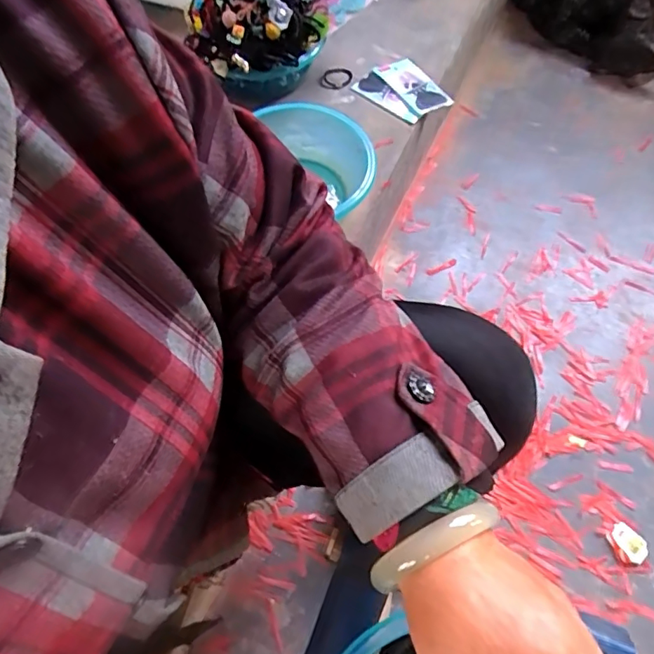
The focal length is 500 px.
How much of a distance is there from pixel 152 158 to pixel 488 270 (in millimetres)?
811

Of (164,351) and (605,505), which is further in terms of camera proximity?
(605,505)

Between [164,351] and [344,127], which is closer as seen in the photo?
[164,351]

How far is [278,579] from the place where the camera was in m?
0.702

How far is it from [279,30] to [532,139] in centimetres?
60.7

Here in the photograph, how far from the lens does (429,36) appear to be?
923 millimetres

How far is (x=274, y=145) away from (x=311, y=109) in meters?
0.518

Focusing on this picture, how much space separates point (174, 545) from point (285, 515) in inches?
17.50

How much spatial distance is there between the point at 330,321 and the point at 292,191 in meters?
0.082

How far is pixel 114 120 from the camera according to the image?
0.202 metres

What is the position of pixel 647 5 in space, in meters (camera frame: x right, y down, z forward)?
(0.641, -0.643, 1.001)

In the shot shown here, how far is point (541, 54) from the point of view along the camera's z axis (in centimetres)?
120.4

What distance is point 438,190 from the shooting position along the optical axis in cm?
101.6

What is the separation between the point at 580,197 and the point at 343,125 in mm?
563

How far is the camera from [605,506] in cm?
74.2

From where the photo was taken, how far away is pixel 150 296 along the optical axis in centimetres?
24.5

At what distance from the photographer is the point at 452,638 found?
0.710ft

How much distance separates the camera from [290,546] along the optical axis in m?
0.718

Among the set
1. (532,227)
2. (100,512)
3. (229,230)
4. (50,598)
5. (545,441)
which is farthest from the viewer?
(532,227)

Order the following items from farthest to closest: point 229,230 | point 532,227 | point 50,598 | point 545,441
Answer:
1. point 532,227
2. point 545,441
3. point 229,230
4. point 50,598

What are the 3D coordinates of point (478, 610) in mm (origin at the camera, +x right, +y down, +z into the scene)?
(66, 124, 219)

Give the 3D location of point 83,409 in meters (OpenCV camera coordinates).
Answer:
(-0.100, 0.034, 0.206)

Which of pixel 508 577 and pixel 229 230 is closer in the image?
pixel 508 577
